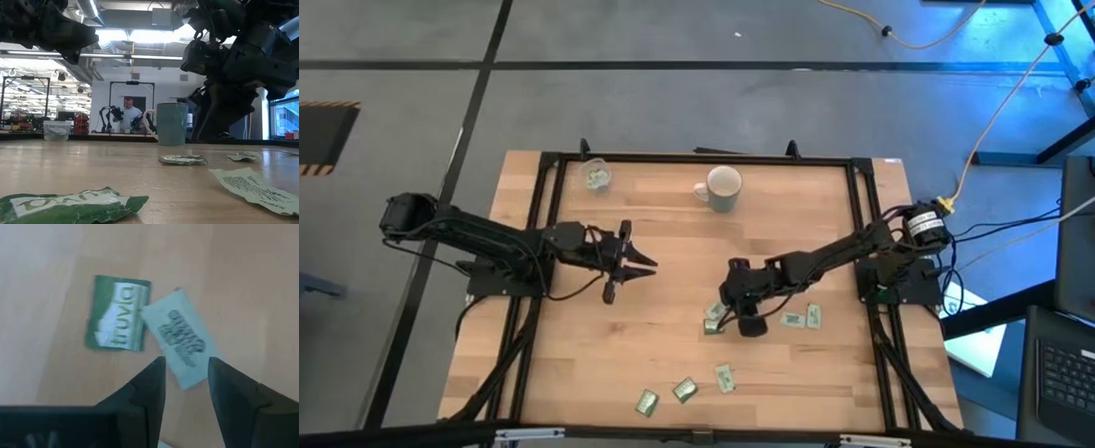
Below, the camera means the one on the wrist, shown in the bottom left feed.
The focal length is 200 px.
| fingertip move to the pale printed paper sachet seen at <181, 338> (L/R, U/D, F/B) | 0 mm left, 6 mm up and 31 mm forward |
